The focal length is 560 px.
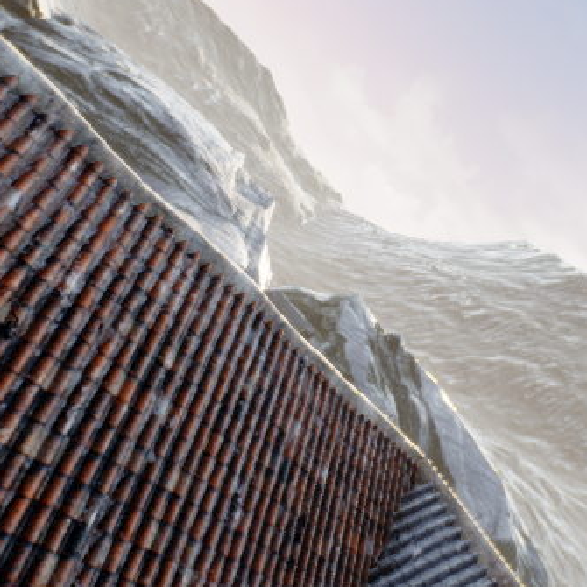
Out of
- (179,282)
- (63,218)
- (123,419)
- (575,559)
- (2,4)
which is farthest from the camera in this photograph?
(575,559)

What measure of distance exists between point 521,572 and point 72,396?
23.9 m

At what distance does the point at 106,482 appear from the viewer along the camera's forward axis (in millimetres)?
4775

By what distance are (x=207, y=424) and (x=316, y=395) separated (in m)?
1.82

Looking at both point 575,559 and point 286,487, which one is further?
point 575,559

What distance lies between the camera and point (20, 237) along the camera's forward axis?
434 centimetres

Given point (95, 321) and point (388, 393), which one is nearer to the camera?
point (95, 321)

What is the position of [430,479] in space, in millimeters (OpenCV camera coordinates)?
(2066, 2675, 8748)

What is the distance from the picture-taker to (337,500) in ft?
23.7

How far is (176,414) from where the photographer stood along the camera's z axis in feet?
17.6

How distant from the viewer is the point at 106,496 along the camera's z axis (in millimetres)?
4823

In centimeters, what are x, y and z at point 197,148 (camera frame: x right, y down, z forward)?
(-391, -607, 2269)

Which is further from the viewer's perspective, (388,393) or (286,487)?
(388,393)

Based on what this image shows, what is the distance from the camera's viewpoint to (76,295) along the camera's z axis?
473 centimetres

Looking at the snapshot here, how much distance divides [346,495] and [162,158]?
1645 cm

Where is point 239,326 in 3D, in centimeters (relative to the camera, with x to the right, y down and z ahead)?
(-55, 30, 614)

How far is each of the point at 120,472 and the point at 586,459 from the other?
87563 millimetres

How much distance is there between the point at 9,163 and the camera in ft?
14.1

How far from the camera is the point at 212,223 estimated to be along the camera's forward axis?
21334 millimetres

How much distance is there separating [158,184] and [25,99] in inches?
646

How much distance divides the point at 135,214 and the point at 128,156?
1645 centimetres

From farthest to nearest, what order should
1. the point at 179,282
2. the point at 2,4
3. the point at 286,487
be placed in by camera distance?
the point at 2,4 → the point at 286,487 → the point at 179,282

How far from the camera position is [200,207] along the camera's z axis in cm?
2142
